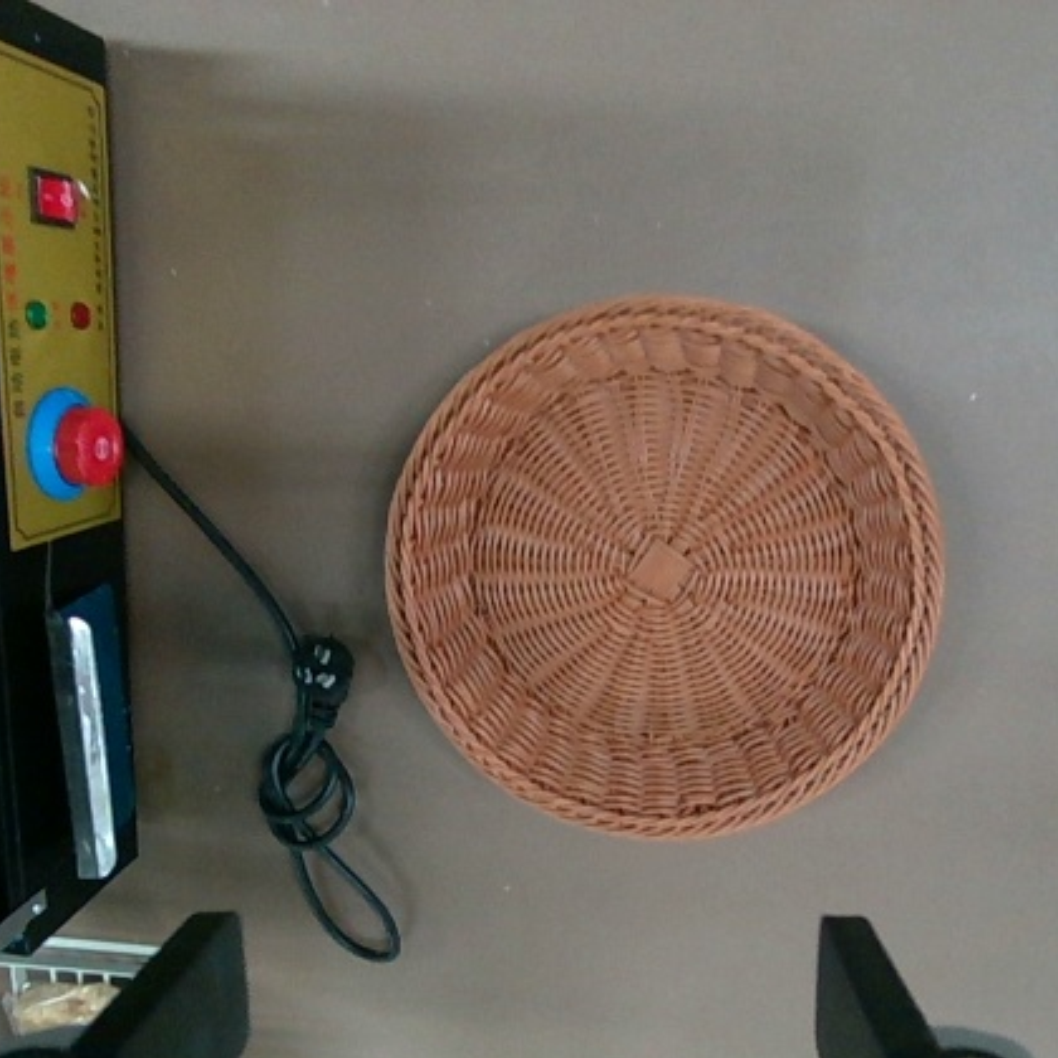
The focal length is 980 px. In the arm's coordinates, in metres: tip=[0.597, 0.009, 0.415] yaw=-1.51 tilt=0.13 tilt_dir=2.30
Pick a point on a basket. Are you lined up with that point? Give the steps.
Basket: pixel (666, 565)
Spot straight below the gripper: (658, 538)
Error right in the picture: about 0.004 m
Error up in the picture: about -0.015 m
Picture right, in the arm's axes = (cos(yaw), sin(yaw)) = (cos(-1.51), sin(-1.51)) = (0.061, -0.998)
Picture up, in the arm's axes = (-sin(yaw), cos(yaw)) = (0.998, 0.061)
Move = error right * picture right + error up * picture up = 0.004 * (0.061, -0.998) + (-0.015) * (0.998, 0.061) = (-0.015, -0.005) m
New position = tip + move = (0.597, 0.009) + (-0.015, -0.005) = (0.582, 0.004) m
Distance to move = sqrt((-0.015)^2 + (-0.005)^2) = 0.016 m
Lined up (within 0.02 m)? 0.016 < 0.02, so yes
